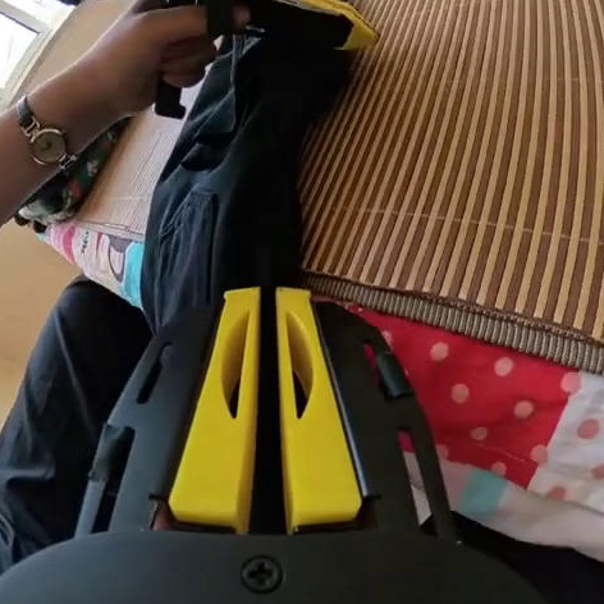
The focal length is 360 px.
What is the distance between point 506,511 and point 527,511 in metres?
0.012

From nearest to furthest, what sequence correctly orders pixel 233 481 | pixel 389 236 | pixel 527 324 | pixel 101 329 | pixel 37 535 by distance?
1. pixel 233 481
2. pixel 527 324
3. pixel 389 236
4. pixel 37 535
5. pixel 101 329

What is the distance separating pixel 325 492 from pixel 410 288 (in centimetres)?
12.9

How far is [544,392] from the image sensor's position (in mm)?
130

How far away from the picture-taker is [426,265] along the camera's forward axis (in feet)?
0.563

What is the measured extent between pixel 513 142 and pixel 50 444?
22.37 inches

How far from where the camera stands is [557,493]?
0.397 feet

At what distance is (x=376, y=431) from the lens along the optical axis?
0.242 ft

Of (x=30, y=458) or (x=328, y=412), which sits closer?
(x=328, y=412)

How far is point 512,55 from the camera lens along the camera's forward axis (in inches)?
6.79

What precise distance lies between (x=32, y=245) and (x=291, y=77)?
1.730 m

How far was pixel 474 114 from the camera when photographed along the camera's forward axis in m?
0.179

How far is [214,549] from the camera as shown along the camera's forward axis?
46 mm

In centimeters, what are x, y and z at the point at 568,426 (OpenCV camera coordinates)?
(11.1, 5.1, 12.1)

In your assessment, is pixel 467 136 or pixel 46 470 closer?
pixel 467 136

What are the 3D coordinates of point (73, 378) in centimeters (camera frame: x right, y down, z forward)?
(-32.3, 11.0, 43.7)

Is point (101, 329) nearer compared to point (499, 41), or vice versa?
point (499, 41)

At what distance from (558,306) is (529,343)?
0.066 feet

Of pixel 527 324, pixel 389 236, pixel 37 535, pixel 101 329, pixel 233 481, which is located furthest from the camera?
pixel 101 329

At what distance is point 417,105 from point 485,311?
5.47 inches

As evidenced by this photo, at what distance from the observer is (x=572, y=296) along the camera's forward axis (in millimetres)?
128

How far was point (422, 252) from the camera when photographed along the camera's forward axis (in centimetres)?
17.5

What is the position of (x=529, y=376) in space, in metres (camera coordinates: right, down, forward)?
(0.097, 0.032, 0.135)
